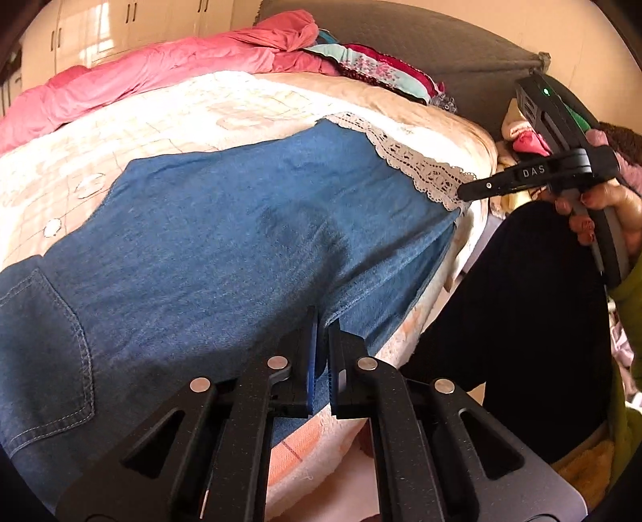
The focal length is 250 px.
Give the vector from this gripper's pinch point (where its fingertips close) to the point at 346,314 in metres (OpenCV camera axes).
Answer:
(0.014, -0.003, 0.004)

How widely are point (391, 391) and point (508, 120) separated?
1.260 meters

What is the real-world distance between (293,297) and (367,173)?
14.9cm

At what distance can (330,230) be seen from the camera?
0.163 metres

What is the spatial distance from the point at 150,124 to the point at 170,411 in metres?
0.405

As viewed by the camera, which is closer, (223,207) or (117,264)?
(117,264)

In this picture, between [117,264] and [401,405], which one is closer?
[401,405]

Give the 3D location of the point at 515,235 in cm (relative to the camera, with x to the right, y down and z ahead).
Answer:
(20.9, -2.2, 20.5)

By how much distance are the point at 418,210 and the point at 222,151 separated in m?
0.183

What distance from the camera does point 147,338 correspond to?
8.9 centimetres

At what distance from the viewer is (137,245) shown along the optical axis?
0.368 feet

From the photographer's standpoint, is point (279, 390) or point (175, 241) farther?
point (175, 241)

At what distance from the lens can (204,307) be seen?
0.110 meters

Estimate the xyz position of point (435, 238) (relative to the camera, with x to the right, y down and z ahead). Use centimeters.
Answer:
(9.2, -1.4, 18.4)

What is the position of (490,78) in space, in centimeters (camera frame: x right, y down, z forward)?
(85.1, -89.0, 76.9)

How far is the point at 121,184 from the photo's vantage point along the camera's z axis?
128 millimetres

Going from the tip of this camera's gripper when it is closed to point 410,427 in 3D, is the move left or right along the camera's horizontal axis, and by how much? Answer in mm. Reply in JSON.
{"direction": "right", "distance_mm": 23}

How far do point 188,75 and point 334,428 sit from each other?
0.876m

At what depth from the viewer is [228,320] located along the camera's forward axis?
11.1 cm

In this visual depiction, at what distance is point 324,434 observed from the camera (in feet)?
0.342

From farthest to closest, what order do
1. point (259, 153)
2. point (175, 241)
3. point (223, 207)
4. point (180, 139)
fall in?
1. point (180, 139)
2. point (259, 153)
3. point (223, 207)
4. point (175, 241)

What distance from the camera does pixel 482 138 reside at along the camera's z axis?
591 mm

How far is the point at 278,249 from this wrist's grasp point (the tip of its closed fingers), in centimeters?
4.9

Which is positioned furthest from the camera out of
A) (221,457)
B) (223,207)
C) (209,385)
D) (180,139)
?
(180,139)

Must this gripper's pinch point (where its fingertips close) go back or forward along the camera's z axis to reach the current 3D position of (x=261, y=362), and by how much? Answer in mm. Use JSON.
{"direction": "back", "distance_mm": 56}

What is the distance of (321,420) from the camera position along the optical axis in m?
0.105

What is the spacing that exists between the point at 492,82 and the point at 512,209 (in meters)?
0.795
